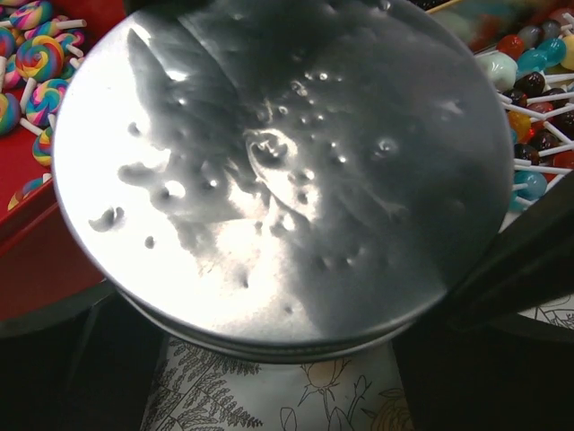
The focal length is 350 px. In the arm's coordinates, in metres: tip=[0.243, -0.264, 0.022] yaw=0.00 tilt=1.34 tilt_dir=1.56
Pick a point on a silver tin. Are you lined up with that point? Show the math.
Silver tin: at (280, 168)
Spot straight below the gripper: (276, 261)
Error right in the image ≈ -0.004 m
Error up in the image ≈ -0.016 m, ignoring height (the point only appears above the landing spot because of the viewpoint)
Image right, in the arm's axes = (cos(yaw), sin(yaw)) = (cos(0.00), sin(0.00)) = (1.000, 0.000)
Image up, in the arm's axes = (-sin(yaw), cos(yaw)) = (0.000, 1.000)
Move = error right × image right + error up × image up = -0.004 × (1.000, 0.000) + (-0.016) × (0.000, 1.000) = (-0.004, -0.016) m
Goal = tip + move = (0.243, -0.264) + (-0.004, -0.016) = (0.239, -0.280) m
Distance to move = √((-0.004)² + (-0.016)²) = 0.016 m
Lined up (within 0.02 m)? 0.016 < 0.02, so yes
